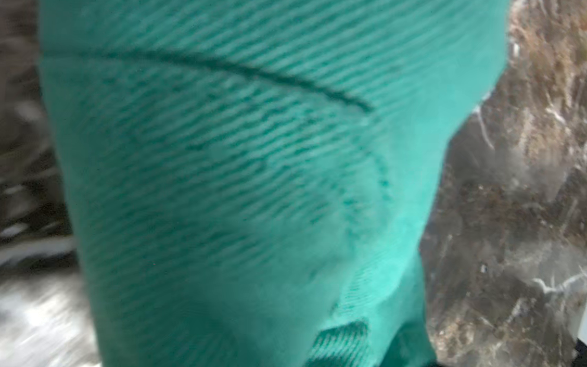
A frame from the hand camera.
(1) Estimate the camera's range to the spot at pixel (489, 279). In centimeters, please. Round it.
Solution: Approximately 34 centimeters.
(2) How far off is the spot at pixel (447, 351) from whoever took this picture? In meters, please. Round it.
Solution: I'd estimate 0.31 meters.
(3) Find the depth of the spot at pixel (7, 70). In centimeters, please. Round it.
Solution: The spot at pixel (7, 70) sits about 8 centimeters away.
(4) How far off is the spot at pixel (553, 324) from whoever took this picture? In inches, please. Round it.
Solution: That's 19 inches.
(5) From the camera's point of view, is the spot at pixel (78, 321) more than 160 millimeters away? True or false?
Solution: false
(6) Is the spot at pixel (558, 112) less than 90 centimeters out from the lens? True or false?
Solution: true
